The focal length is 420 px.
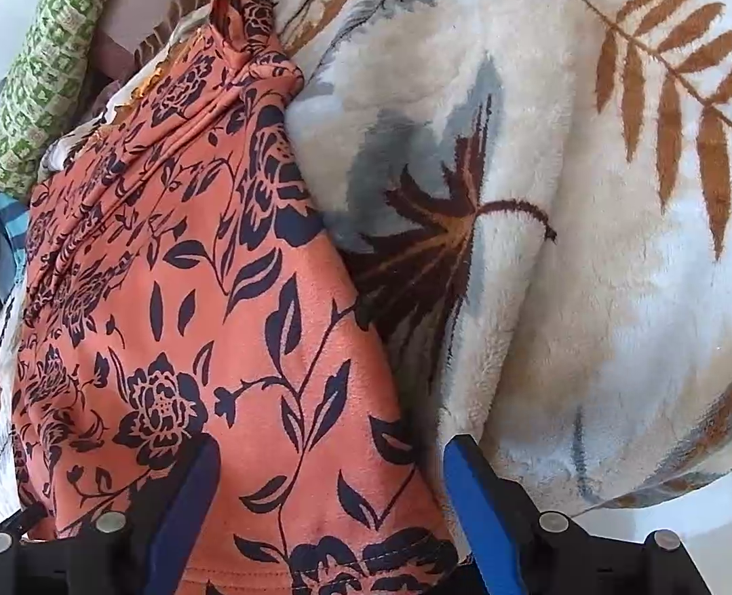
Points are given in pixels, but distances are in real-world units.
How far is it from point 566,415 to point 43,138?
879 millimetres

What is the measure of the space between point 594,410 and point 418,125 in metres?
0.133

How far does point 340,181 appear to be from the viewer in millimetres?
171

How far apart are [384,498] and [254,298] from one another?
94 millimetres

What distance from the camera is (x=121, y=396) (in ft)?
0.740

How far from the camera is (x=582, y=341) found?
0.124 m

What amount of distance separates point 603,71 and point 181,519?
20.6 cm

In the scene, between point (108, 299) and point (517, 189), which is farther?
point (108, 299)

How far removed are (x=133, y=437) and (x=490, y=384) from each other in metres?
0.198

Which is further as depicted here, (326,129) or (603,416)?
(326,129)

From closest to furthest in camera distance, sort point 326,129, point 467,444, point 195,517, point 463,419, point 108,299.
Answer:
point 195,517 < point 467,444 < point 463,419 < point 326,129 < point 108,299

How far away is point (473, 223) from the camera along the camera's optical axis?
14.8 cm

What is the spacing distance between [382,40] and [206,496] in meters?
0.228

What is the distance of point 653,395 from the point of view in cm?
11.0

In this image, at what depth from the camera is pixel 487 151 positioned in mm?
140

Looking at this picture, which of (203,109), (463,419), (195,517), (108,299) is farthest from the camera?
(203,109)

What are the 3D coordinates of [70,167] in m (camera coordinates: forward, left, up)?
(0.438, 0.391, 0.185)

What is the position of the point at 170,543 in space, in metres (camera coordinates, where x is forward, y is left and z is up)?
(0.069, 0.040, -0.051)

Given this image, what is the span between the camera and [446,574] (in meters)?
0.121

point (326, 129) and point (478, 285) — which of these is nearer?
point (478, 285)

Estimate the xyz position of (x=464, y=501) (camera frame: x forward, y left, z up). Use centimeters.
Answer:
(9.5, -2.6, -5.1)

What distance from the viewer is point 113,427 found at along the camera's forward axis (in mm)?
217

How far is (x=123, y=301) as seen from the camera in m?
0.239
